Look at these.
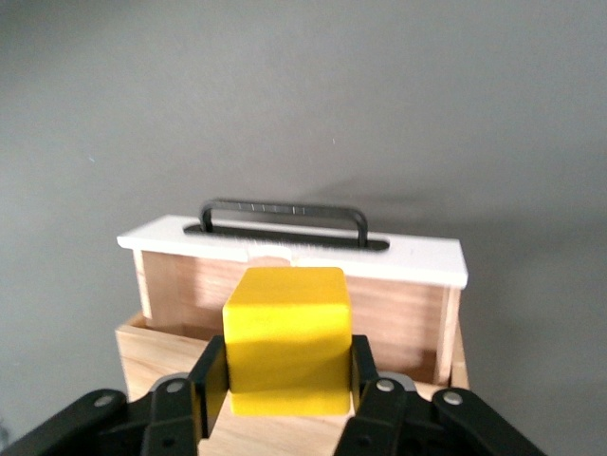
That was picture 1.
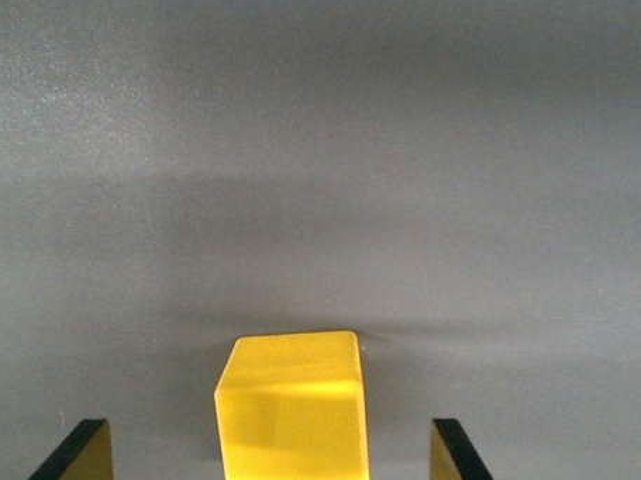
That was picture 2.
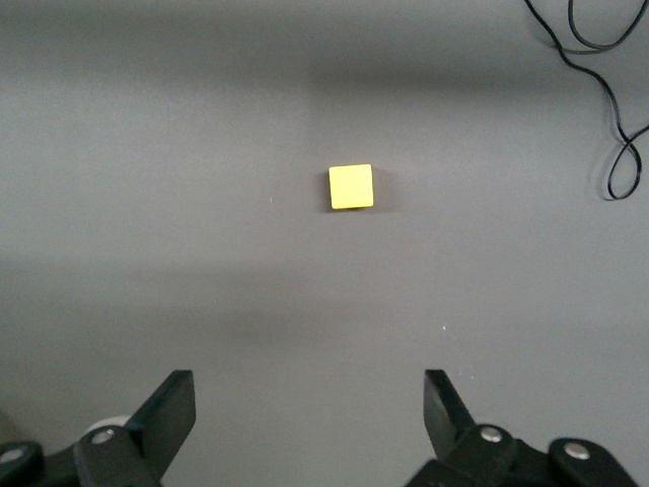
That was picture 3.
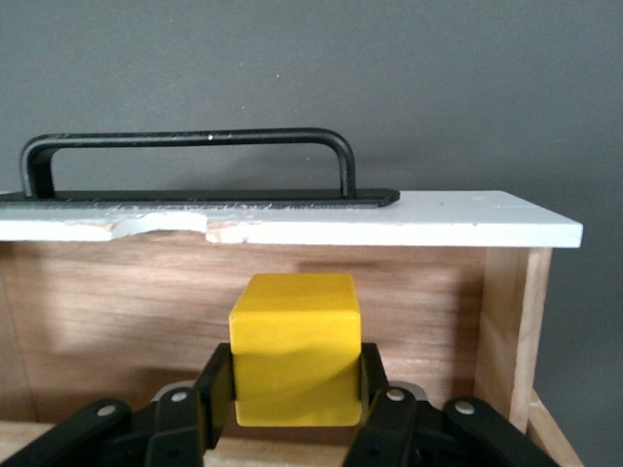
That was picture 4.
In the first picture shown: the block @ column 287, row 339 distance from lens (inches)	6
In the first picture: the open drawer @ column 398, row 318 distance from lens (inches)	14
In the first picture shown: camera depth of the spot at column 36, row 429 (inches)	4
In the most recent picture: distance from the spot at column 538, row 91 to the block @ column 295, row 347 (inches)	11
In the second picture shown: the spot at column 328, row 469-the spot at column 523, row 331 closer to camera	spot at column 328, row 469
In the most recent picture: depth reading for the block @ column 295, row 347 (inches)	6
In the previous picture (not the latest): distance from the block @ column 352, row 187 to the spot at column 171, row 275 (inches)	11
